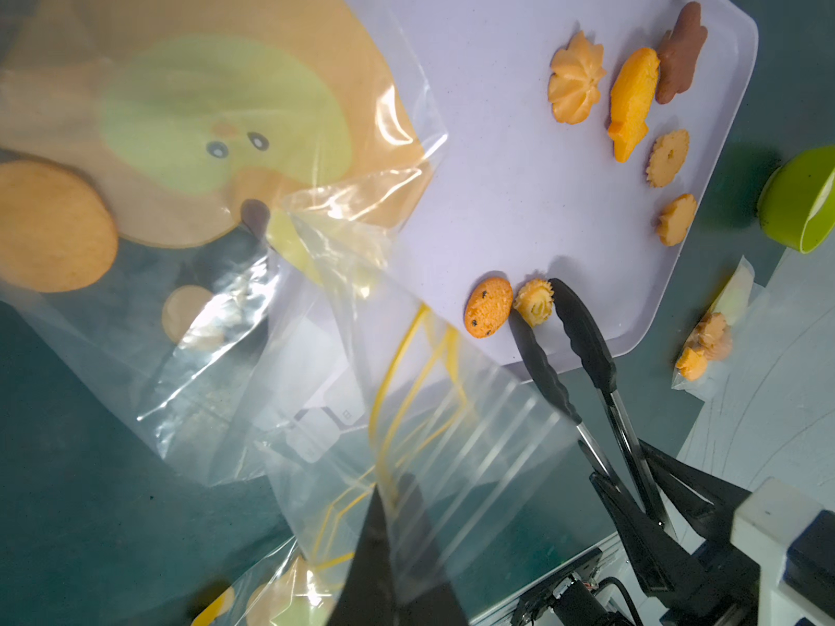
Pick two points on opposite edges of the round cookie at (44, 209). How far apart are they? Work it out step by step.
Actual size ≈ 4.5 cm
Edges: (14, 285), (62, 167)
Size in pixels = √((62 − 14)² + (285 − 167)²) = 127 px
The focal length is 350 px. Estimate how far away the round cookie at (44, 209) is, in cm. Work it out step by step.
Distance = focal length × actual size / size in pixels = 350 × 4.5 / 127 = 12.4 cm
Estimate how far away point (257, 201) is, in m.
0.151
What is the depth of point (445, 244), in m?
0.212
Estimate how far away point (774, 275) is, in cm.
56.0
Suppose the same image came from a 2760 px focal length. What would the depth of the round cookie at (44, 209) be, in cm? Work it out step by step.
Distance = focal length × actual size / size in pixels = 2760 × 4.5 / 127 = 97.8 cm
